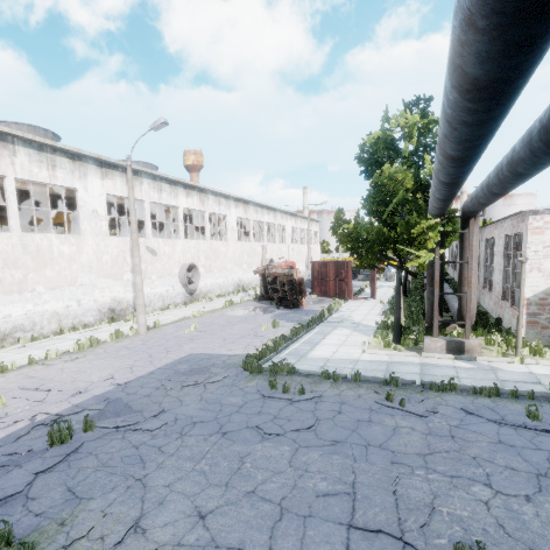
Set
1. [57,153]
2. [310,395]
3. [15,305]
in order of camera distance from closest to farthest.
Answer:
[310,395] → [15,305] → [57,153]

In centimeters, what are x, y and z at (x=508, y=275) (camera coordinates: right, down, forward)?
(1114, 13, 1890)

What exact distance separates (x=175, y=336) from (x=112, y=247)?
28.3 feet

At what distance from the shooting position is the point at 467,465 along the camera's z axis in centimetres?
651

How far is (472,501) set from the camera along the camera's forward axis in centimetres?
554

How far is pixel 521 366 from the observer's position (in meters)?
12.1

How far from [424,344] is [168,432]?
9636mm

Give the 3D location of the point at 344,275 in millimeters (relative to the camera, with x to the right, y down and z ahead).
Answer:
(5432, 174, 30379)

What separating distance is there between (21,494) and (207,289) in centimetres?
2823

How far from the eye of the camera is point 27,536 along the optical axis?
4691 millimetres

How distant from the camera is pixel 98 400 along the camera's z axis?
9653mm

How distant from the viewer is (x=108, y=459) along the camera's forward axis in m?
6.70

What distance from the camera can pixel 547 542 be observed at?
15.6ft

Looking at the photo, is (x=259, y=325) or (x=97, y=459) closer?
(x=97, y=459)

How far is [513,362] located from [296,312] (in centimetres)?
1363

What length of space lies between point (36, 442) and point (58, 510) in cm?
282

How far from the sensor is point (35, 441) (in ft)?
24.4

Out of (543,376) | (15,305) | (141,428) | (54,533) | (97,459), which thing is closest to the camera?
(54,533)

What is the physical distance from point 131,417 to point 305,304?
1878 centimetres

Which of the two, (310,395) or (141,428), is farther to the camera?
(310,395)

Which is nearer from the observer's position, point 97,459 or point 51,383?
point 97,459

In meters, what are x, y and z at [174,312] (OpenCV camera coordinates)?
(-7.34, 2.80, 26.34)

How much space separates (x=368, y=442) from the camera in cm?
735
